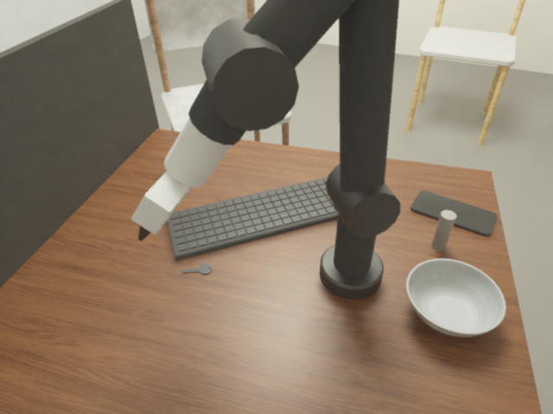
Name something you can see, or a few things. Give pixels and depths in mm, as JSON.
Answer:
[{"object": "key", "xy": [202, 270], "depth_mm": 751}, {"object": "phone", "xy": [464, 211], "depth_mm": 855}]

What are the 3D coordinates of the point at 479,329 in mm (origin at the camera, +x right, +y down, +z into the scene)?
(305, 185, 629)

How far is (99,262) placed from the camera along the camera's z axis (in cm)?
77.5

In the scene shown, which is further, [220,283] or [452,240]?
[452,240]

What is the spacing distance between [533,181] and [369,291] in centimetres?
169.5

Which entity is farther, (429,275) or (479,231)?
(479,231)

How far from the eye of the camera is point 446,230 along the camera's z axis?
2.457ft

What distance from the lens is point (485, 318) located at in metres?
0.646

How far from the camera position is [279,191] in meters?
0.905

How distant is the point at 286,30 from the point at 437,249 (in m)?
0.549

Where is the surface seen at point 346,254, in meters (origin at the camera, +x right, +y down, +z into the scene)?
(0.111, 0.075, 0.665)

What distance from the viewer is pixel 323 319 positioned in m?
0.671

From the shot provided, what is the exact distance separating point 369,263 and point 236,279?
0.762ft

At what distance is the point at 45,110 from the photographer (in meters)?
0.768

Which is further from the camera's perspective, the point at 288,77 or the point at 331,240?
the point at 331,240

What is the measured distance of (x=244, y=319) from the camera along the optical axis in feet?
2.209

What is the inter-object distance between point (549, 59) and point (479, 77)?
484 millimetres

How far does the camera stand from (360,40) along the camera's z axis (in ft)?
1.453
